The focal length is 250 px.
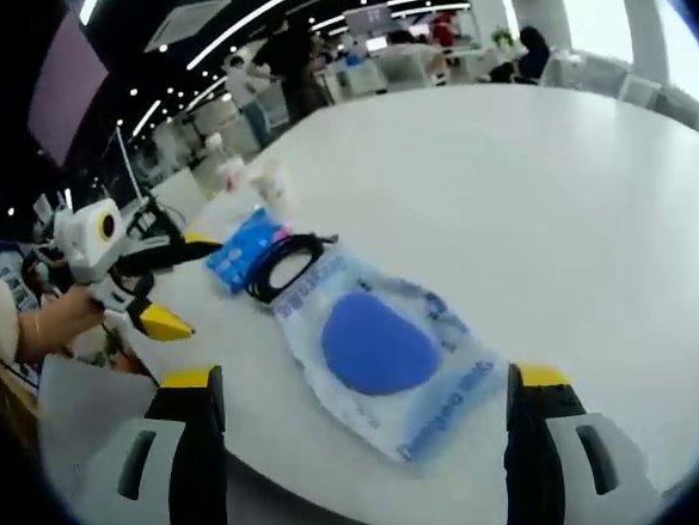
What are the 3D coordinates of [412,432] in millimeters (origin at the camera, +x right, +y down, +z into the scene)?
(41, 115, 139)

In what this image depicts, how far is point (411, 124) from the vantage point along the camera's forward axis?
53.4cm

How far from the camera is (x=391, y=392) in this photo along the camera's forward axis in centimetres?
16.9

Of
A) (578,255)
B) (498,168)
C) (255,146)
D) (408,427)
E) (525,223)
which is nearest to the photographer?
(408,427)

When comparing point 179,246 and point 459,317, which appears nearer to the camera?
point 459,317

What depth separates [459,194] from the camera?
30.4cm

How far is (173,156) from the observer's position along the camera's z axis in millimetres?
3731

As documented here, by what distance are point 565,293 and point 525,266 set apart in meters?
0.051

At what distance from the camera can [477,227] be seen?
255mm

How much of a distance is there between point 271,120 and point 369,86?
260.5 cm

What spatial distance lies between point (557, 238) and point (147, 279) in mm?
745

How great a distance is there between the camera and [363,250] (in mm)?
294

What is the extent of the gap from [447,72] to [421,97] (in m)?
1.871

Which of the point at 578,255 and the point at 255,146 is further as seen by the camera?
the point at 255,146

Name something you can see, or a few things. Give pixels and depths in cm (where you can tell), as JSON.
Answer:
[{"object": "blue packet", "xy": [244, 251], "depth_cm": 35.2}, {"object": "small pale cup", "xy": [271, 189], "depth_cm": 39.5}, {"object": "coiled black cable", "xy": [280, 263]}, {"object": "round white table", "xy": [549, 191], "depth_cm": 24.8}]

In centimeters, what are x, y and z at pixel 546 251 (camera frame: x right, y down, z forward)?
(19.9, -1.0, 20.0)

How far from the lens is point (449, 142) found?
1.355 ft

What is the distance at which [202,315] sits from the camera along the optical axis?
32.1 cm
